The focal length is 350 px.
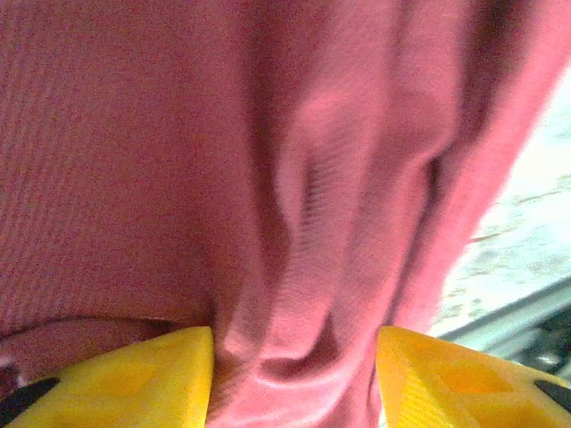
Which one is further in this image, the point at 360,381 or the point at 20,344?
the point at 360,381

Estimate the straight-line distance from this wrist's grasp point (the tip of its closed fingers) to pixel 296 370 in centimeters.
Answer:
3.2

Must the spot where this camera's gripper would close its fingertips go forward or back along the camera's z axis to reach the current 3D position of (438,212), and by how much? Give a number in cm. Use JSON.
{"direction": "forward", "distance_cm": 3.1}

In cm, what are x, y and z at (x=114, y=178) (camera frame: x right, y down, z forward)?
(-3.8, -0.8, 7.6)

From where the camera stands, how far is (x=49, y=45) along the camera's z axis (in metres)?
0.061

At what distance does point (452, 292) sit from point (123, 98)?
0.166 m

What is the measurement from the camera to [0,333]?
0.077 metres

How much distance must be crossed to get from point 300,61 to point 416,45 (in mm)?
35

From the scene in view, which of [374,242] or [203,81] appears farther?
[374,242]

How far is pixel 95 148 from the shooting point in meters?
0.072

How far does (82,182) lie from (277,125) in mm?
44

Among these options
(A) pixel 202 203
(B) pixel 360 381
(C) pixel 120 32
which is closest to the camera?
(C) pixel 120 32

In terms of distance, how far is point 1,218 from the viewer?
69 millimetres

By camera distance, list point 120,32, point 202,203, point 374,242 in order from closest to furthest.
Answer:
point 120,32 < point 202,203 < point 374,242

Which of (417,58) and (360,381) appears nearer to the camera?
(417,58)

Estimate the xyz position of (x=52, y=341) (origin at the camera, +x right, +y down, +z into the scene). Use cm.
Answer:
(-5.5, 2.9, 8.0)

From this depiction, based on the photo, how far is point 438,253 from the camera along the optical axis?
0.435 ft

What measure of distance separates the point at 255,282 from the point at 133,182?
39mm

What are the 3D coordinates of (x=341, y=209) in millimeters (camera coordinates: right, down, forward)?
(14, -2, 99)

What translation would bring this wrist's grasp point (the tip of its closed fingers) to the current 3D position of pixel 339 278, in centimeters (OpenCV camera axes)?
(1.5, -1.5, 1.9)

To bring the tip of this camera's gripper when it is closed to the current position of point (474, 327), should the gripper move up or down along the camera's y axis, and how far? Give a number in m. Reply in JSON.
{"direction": "down", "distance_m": 0.033}

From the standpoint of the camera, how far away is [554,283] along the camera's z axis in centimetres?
23.2

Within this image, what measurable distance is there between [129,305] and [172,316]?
1.1cm

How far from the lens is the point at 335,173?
93 millimetres

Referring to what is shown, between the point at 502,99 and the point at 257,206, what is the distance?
0.275 ft

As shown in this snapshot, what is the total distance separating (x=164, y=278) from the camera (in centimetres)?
9.1

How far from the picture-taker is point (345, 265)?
0.112 meters
